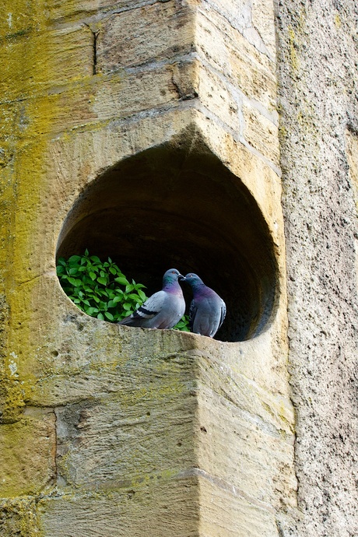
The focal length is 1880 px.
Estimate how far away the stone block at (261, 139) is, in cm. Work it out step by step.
Opposite edges: (244, 105), (278, 165)
True size ≈ 30.6 cm
Apparent size = √((278 - 244)² + (165 - 105)²) = 69 px
Distance = focal length · true size / apparent size = 1880 · 30.6 / 69 = 833.7 cm
